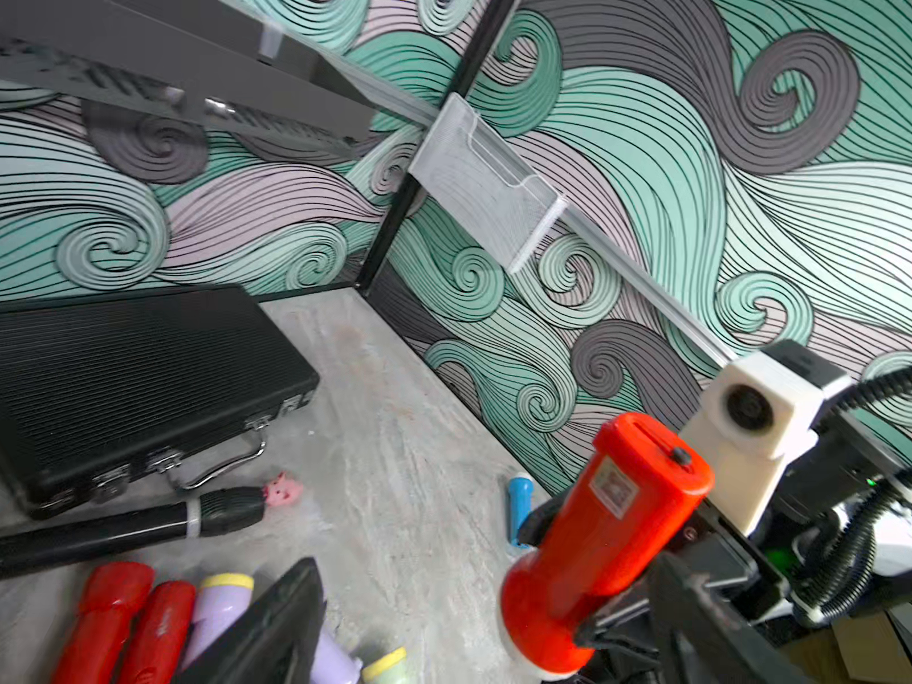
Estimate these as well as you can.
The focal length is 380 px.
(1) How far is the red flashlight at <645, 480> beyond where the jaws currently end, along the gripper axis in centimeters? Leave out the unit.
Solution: 3.3
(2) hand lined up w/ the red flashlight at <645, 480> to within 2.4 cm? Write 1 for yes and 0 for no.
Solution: 0
